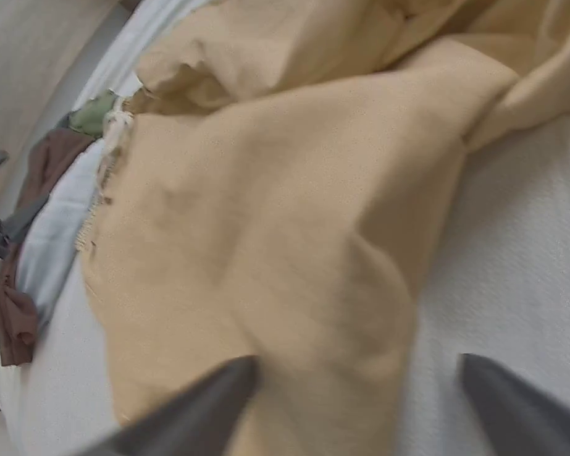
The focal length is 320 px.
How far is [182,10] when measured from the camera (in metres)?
0.492

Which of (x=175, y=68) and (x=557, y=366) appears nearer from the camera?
(x=557, y=366)

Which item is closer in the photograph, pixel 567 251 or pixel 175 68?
pixel 567 251

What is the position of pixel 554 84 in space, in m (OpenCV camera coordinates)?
(0.078, -0.042, 0.067)

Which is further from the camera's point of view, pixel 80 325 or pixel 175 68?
pixel 80 325

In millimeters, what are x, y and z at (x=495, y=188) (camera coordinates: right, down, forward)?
(67, -12, 88)

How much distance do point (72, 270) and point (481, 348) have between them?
42.6cm

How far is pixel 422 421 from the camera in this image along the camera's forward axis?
8.4 centimetres

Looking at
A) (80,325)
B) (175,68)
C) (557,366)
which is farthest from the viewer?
(80,325)

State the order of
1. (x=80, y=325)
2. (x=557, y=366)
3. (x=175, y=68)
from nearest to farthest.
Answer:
1. (x=557, y=366)
2. (x=175, y=68)
3. (x=80, y=325)

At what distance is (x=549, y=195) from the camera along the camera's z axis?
0.075 metres

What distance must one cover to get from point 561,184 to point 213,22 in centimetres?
33.4

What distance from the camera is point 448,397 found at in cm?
8.2

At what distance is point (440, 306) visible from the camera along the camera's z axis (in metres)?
0.089

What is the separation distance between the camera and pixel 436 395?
0.083m

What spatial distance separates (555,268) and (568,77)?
2.30 inches

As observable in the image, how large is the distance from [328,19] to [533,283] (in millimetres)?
110

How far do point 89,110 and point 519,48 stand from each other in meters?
0.547

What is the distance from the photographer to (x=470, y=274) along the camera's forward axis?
0.279 ft

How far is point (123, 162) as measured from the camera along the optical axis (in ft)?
0.963

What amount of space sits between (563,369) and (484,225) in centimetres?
4.9

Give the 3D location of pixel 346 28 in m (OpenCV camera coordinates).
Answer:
(0.020, -0.071, 0.100)

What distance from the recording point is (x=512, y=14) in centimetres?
8.2
